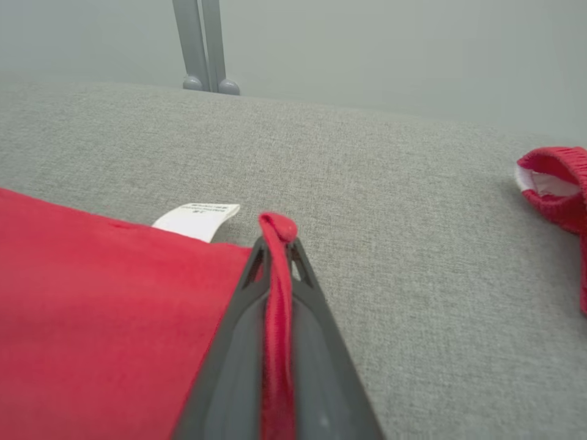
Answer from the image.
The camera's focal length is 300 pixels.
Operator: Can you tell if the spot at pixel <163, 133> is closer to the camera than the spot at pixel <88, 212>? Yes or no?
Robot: no
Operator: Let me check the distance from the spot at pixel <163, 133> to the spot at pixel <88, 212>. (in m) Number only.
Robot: 0.084
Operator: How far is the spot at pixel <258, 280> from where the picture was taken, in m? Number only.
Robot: 0.084
